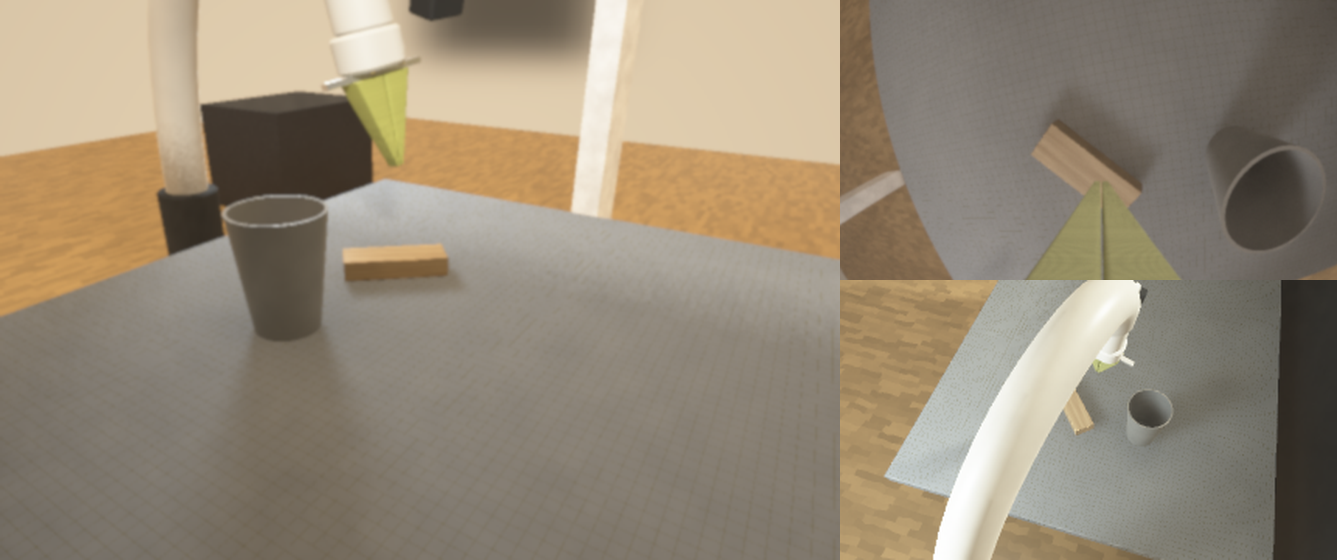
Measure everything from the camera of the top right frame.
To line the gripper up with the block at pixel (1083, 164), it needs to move 1.8 cm to the left.
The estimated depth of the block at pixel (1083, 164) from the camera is 26.3 cm.
